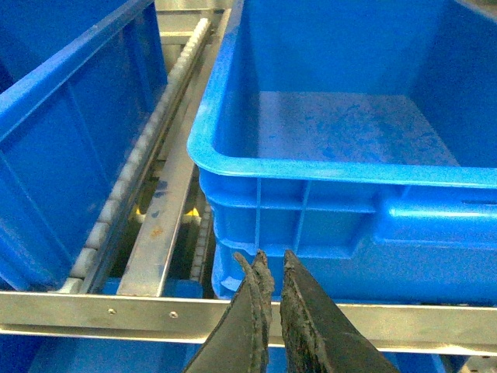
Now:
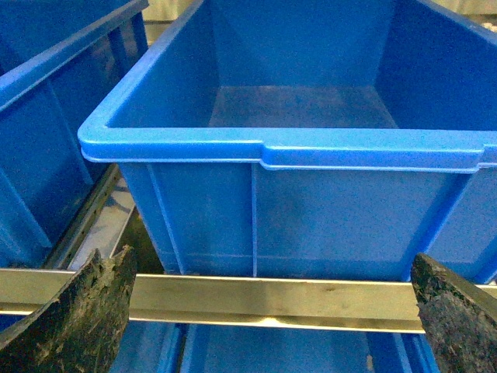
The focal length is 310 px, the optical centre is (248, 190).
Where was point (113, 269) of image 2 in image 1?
on the gripper
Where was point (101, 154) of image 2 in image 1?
moved
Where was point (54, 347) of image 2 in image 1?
on the gripper
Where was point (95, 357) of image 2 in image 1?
on the gripper
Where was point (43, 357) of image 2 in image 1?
on the gripper
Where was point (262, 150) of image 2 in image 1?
moved
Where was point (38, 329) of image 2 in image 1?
on the gripper
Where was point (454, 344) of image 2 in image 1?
on the gripper
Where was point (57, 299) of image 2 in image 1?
on the gripper
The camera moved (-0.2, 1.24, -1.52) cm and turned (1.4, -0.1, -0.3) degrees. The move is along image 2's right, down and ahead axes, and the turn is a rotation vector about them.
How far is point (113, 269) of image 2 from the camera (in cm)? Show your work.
Same point in image 1: it moves with the camera, so can't triangulate
Depth ~ 8.6 cm
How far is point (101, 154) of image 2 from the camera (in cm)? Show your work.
Same point in image 1: it moved, so can't triangulate
Depth ~ 17.8 cm
